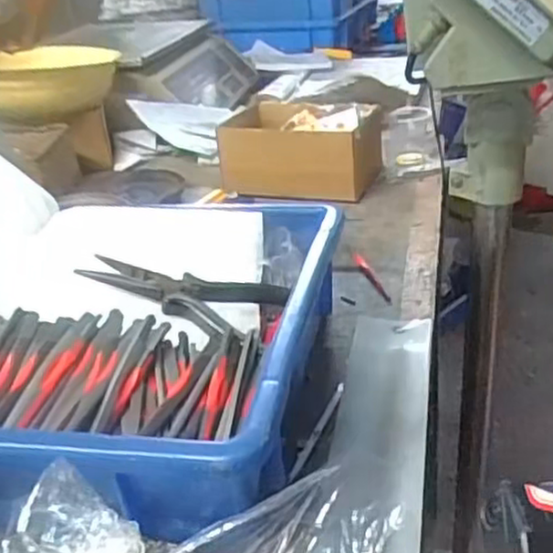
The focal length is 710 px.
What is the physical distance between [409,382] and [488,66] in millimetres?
248

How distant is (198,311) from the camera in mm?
466

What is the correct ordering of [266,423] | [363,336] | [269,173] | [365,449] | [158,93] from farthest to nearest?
[158,93], [269,173], [363,336], [365,449], [266,423]

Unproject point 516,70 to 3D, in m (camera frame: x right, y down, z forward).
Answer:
(0.174, -0.148, 0.522)

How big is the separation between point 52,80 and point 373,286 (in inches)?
17.89

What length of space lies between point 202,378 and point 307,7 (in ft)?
3.63

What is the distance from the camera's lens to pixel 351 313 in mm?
523

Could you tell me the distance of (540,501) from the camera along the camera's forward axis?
234mm

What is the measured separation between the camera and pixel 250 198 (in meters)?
0.76

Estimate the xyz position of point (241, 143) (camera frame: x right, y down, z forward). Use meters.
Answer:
(-0.033, -0.128, 0.716)

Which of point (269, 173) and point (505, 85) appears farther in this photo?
point (269, 173)

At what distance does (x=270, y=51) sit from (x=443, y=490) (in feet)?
2.79

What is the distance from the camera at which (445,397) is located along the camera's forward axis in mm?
1428

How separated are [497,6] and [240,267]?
0.25 meters

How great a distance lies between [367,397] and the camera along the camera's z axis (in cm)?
42.4

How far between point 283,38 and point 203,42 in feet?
0.70

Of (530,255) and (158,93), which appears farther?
(530,255)

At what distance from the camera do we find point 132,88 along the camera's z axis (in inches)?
36.67

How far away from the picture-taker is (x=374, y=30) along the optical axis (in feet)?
5.22

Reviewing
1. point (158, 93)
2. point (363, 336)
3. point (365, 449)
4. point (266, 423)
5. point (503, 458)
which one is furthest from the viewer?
point (503, 458)

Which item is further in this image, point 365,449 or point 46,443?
point 365,449

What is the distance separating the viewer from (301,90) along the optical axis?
116.1 cm

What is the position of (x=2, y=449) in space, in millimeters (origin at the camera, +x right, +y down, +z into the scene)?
(-116, 74, 306)
